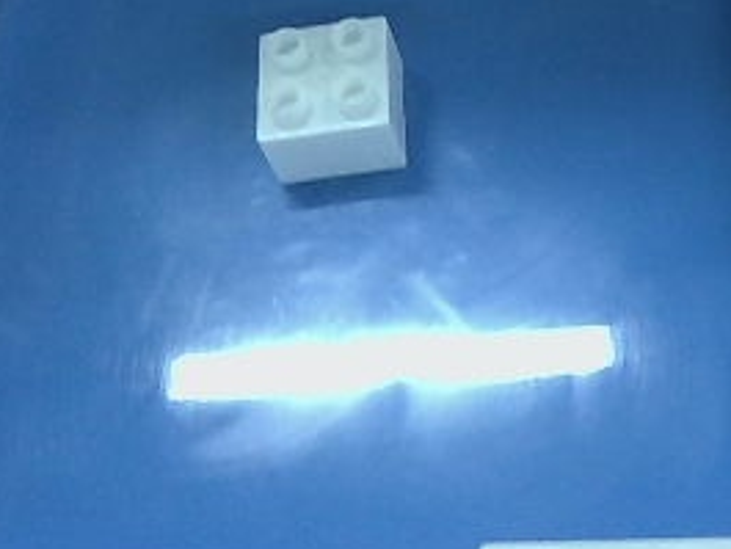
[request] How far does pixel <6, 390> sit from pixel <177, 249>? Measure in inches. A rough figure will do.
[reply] 2in.
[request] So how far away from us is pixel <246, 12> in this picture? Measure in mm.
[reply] 352mm.
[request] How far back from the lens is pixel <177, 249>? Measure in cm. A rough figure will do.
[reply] 32cm.
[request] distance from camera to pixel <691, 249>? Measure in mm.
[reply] 287mm.
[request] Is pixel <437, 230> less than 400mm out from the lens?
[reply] Yes.
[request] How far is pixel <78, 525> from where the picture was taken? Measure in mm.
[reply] 293mm.
